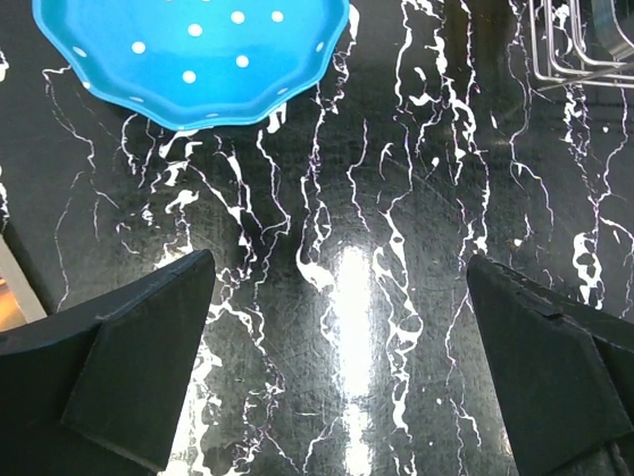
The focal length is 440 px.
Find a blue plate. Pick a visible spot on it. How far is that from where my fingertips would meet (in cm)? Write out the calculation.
Where the fingertips would meet: pixel (341, 265), depth ≈ 14.9 cm
Blue plate: pixel (192, 30), depth ≈ 29.4 cm
Forward = object depth − fingertip depth = 29.4 − 14.9 = 14.5 cm
Right of the fingertips ≈ -10.1 cm
Down from the fingertips ≈ -13.8 cm
Straight-line distance = √(forward² + right² + down²) = √(14.5² + (-10.1)² + (-13.8)²) = 22.4 cm
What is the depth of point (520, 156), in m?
0.348
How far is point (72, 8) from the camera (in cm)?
27.6
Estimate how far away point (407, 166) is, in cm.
32.8
